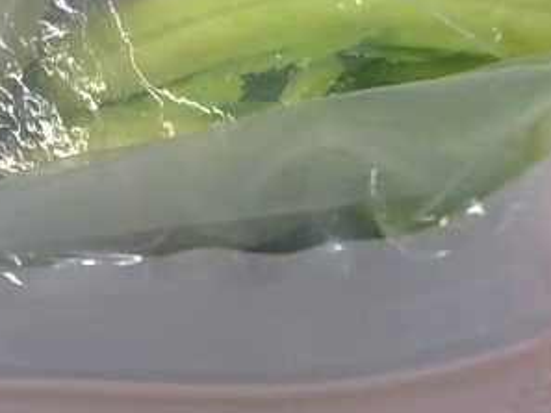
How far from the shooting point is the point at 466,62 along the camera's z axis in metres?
0.122

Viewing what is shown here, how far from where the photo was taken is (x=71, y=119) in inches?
5.30

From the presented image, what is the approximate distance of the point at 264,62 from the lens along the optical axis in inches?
5.04

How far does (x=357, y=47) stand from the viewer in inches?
4.92

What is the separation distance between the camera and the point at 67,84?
5.27 inches

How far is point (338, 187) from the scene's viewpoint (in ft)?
0.354

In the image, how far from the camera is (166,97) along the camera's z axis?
131 millimetres

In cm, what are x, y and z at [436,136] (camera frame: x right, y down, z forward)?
(2.3, -1.0, 10.9)

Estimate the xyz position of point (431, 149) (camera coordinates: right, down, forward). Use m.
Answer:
(0.022, -0.008, 0.109)

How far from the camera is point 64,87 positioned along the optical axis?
0.134m

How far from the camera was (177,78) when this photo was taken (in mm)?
130

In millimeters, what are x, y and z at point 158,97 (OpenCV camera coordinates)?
(-21, -20, 131)
